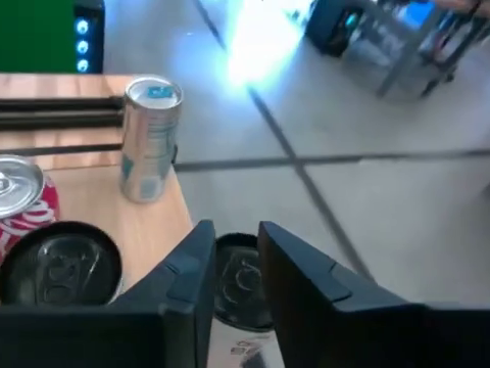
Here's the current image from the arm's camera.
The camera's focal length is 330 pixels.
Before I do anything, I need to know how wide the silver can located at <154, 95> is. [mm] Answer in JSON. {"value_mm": 49}
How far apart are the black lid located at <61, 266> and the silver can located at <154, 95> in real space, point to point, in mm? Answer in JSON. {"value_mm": 187}
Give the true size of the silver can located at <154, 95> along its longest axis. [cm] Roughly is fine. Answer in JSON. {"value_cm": 14}
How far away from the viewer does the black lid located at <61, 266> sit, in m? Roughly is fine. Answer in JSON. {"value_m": 0.15}
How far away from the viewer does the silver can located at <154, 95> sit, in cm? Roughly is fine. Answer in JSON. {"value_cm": 30}
